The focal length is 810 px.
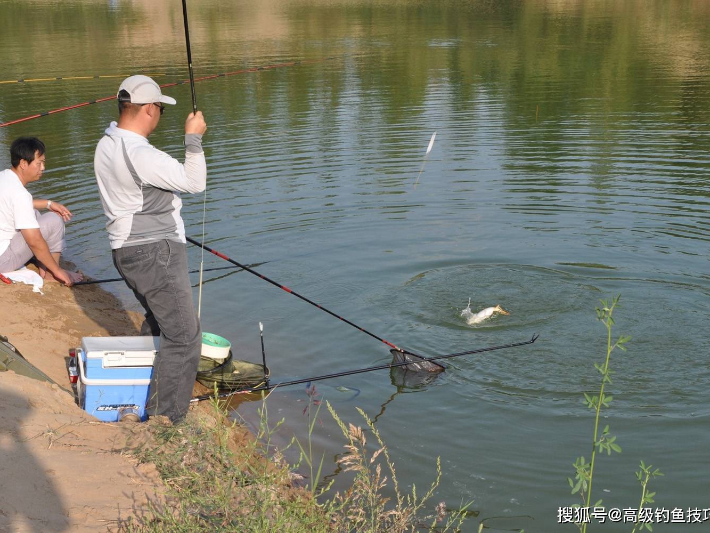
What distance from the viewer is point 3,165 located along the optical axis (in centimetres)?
1336

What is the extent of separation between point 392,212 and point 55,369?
5654 millimetres

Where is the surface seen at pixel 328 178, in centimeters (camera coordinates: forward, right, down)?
(1232, -40, -133)

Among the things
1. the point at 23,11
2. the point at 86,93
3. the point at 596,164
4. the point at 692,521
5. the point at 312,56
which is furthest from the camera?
the point at 23,11

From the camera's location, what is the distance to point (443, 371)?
6.39 m

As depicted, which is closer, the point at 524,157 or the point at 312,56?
the point at 524,157

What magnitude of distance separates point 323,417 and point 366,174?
23.2 feet

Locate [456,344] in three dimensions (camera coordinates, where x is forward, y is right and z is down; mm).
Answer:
(6760, 842, 646)

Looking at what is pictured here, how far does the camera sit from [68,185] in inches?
480

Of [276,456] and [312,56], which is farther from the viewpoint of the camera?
[312,56]

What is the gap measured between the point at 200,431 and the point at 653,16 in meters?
32.2

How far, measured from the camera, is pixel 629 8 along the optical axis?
3527cm

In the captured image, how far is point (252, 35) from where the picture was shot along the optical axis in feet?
106

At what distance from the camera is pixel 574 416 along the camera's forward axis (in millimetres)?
5680

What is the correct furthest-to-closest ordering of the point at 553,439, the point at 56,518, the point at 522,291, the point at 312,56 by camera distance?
the point at 312,56
the point at 522,291
the point at 553,439
the point at 56,518

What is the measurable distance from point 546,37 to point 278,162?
17.4 m

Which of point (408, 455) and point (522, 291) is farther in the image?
point (522, 291)

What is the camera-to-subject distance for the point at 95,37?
108 feet

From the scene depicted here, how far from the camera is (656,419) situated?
5581 mm

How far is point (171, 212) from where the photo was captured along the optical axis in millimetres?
4772

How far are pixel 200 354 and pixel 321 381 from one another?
1.64m

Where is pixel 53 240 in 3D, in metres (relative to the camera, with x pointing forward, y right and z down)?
(7.36, -2.74, -0.24)

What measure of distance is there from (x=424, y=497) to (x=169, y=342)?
1.74 m
